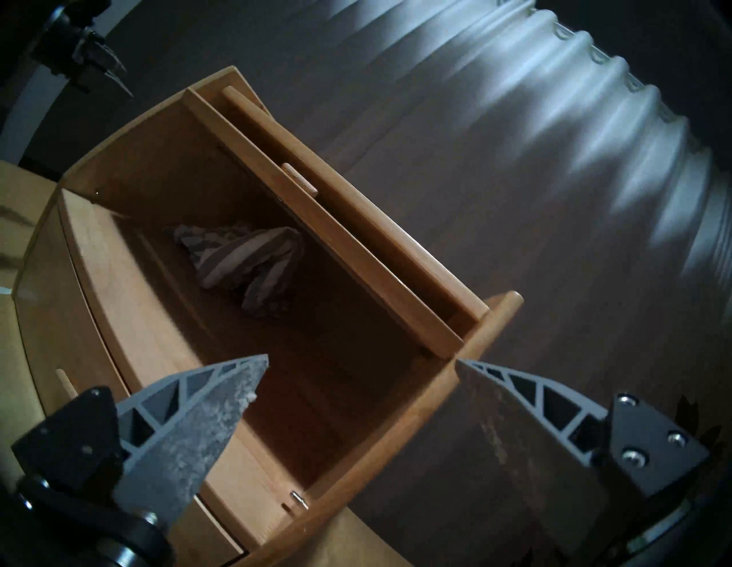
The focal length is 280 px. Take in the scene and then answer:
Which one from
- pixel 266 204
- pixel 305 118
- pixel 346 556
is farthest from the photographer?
pixel 305 118

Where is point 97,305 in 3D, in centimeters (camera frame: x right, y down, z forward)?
(-20.2, 1.9, 18.1)

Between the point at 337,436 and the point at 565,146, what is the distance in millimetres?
1371

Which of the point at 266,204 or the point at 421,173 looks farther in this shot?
the point at 421,173

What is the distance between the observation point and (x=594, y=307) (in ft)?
2.948

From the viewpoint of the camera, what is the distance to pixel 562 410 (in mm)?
67

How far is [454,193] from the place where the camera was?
1.084m

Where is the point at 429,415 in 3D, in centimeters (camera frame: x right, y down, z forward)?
(4.1, 8.2, 16.4)

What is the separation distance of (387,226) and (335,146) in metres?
1.085

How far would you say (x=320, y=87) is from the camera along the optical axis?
4.033ft

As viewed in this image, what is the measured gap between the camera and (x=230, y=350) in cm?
27.8

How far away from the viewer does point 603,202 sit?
38.26 inches

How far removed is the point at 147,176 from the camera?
0.987ft

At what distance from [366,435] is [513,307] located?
0.145m

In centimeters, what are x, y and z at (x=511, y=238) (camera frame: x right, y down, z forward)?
(56.4, -16.3, 101.4)

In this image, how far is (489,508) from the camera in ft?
2.726

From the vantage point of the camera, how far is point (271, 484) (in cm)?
18.2

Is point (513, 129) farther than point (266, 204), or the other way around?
point (513, 129)

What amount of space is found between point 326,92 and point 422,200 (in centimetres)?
70.0

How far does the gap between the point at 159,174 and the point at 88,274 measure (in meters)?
0.179

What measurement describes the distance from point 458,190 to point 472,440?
92.8 cm

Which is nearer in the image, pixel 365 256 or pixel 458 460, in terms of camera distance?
pixel 365 256

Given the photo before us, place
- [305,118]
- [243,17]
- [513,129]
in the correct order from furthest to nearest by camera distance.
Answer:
[243,17], [305,118], [513,129]
